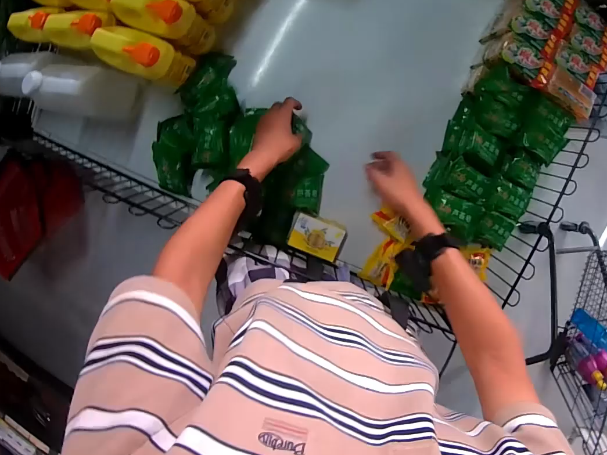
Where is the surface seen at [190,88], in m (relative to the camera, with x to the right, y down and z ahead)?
(-0.222, -0.252, 0.605)

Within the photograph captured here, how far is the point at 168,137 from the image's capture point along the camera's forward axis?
627mm

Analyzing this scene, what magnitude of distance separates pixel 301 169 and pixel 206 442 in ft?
1.765

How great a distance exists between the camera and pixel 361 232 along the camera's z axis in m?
0.883

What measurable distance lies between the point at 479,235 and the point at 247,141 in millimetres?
477

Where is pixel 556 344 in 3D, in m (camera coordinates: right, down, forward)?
(0.932, 0.442, 1.039)

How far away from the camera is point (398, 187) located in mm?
520

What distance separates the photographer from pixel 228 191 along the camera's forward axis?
43.6 centimetres

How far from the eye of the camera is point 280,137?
53.3cm

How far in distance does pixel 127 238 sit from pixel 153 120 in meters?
0.852

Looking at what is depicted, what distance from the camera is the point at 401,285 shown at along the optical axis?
73.9 centimetres

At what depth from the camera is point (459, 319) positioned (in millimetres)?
397

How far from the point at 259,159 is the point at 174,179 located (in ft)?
0.763

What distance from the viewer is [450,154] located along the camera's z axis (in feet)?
2.024

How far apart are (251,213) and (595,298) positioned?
1.166 metres

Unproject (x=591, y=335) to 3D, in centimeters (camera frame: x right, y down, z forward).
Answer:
(93.1, 35.8, 85.1)

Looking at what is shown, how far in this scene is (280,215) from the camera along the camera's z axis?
2.189 ft

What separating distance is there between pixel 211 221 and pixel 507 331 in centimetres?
35.2
